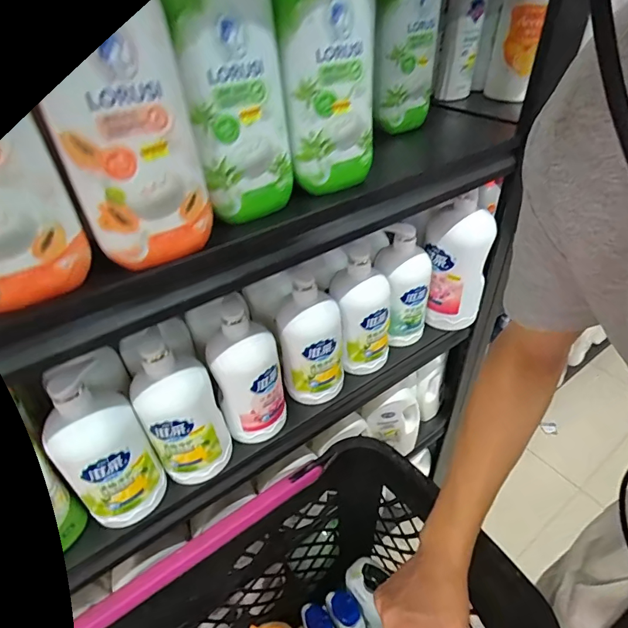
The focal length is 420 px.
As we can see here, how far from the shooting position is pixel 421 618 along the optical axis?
42.5cm

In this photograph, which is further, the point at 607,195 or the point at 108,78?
the point at 108,78

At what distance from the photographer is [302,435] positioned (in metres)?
0.66

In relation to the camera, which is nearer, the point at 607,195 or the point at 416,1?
the point at 607,195

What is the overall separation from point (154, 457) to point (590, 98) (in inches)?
22.30

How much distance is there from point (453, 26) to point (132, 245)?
62.6 cm

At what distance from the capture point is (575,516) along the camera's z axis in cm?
139.4

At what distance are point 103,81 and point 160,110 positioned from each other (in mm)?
42

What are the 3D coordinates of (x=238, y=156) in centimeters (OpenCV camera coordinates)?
(-7.0, -14.8, 39.0)

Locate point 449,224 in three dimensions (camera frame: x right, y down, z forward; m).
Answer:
(0.216, -0.142, 0.664)

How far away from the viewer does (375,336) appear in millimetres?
664

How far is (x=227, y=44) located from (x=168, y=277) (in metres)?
0.20

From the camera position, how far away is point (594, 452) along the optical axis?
1.47m

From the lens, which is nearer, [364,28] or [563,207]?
[563,207]

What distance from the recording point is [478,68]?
738 mm

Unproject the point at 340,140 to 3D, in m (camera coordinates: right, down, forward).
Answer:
(0.028, -0.184, 0.441)

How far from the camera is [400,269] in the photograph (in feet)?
2.18

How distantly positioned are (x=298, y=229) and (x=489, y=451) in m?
0.32

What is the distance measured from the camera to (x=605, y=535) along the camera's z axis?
0.49 metres

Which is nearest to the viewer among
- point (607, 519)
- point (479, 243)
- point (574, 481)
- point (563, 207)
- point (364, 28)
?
point (563, 207)

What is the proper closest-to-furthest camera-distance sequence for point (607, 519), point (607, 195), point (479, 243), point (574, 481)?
1. point (607, 195)
2. point (607, 519)
3. point (479, 243)
4. point (574, 481)

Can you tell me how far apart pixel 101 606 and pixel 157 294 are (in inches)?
15.84

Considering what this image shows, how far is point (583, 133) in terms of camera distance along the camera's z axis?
21.5cm
